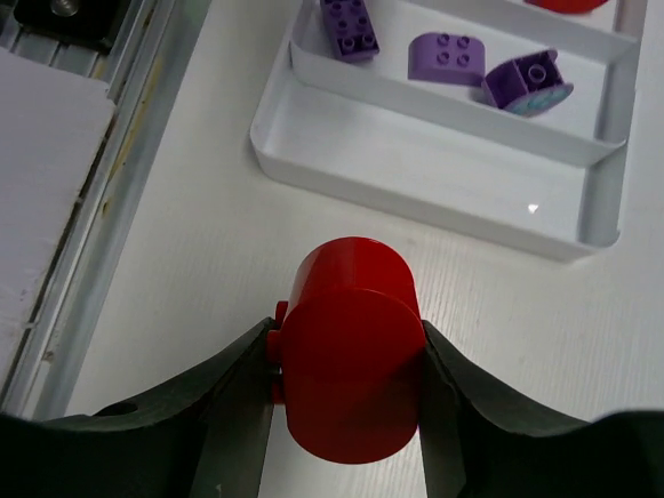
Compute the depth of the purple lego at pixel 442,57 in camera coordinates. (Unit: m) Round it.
0.35 m

